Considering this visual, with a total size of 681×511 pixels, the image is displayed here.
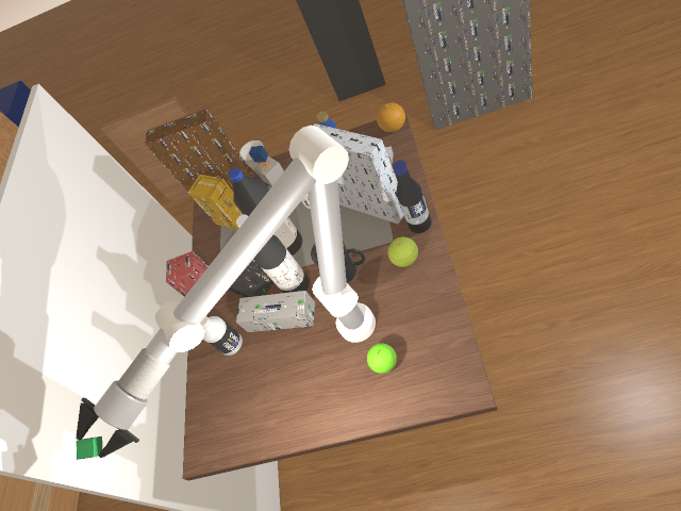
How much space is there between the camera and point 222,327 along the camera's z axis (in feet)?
4.131

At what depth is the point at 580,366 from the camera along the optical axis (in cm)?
191.8

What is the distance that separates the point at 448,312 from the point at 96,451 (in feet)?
2.513

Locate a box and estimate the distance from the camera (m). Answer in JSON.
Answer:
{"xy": [366, 176], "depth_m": 1.243}

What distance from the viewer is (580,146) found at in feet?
7.903

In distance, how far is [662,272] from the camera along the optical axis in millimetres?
1999

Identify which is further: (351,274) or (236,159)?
(236,159)

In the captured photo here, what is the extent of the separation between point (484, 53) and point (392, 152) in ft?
3.990

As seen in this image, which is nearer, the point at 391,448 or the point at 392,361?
the point at 392,361

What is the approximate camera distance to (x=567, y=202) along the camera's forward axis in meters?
2.280

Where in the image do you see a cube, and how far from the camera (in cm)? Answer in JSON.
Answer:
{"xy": [88, 447], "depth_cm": 94.1}

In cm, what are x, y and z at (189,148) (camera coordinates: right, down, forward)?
(-40.7, -28.9, 141.8)

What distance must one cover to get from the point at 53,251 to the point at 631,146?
2.295 m

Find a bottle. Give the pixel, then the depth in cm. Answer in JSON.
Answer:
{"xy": [411, 199], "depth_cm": 122.3}

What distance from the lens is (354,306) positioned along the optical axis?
3.697ft

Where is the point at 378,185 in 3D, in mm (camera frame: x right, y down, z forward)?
(90, -166, 1252)

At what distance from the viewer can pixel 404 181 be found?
1.190 metres

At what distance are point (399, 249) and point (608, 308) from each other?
117.0 cm

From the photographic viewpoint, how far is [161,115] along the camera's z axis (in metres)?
2.606

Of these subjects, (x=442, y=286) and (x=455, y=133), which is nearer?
(x=442, y=286)
